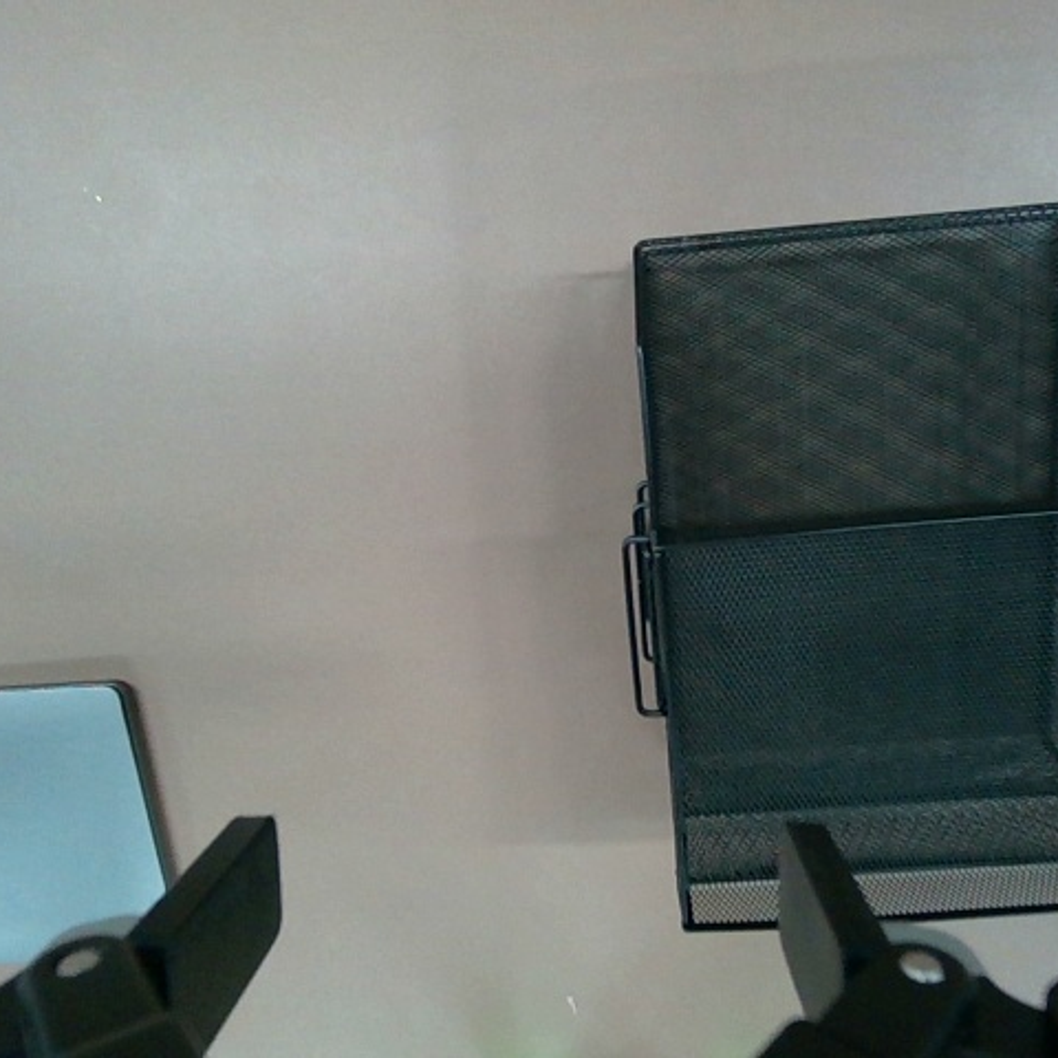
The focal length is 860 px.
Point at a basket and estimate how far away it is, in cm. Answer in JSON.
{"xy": [924, 552], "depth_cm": 52.1}
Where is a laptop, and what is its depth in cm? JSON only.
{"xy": [23, 827], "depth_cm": 59.3}
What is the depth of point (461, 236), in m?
0.495
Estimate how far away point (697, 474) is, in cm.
51.9
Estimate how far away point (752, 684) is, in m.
0.547
